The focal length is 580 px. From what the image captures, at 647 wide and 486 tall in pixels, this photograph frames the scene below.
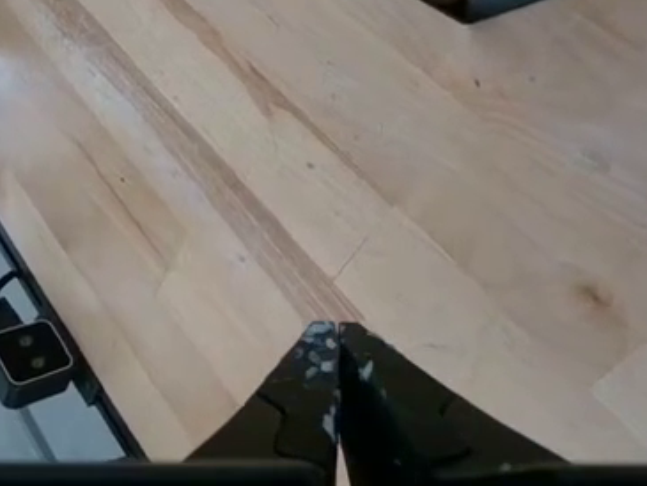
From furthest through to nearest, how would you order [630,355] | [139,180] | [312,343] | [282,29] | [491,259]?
[139,180]
[282,29]
[491,259]
[630,355]
[312,343]

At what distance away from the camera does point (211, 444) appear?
0.200 ft

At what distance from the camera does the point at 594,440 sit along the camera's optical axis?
0.211 metres

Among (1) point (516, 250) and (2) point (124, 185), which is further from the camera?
(2) point (124, 185)

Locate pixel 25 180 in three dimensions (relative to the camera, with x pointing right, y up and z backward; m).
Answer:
(-0.218, 0.046, -0.401)

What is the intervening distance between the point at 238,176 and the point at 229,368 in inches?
4.05

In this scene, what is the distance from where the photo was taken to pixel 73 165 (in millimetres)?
366

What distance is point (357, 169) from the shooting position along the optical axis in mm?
251

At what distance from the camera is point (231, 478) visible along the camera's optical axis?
0.034 metres

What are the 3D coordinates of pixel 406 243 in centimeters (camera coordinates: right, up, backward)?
(3.4, -0.1, -24.2)

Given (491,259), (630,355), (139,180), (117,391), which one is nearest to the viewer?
(630,355)

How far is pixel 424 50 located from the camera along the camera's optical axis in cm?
23.0

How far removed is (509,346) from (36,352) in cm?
29.7

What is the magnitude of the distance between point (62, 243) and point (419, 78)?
272mm

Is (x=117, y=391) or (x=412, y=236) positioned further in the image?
(x=117, y=391)

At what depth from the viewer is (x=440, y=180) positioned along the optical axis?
23.2 cm

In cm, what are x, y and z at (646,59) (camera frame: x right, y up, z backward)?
(10.2, 5.8, -19.0)

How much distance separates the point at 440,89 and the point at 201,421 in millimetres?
221

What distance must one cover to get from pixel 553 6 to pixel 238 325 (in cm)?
20.0

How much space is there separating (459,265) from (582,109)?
70 millimetres

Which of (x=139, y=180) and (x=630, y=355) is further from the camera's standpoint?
(x=139, y=180)

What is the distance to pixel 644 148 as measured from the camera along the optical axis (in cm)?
19.3

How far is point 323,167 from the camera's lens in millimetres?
260
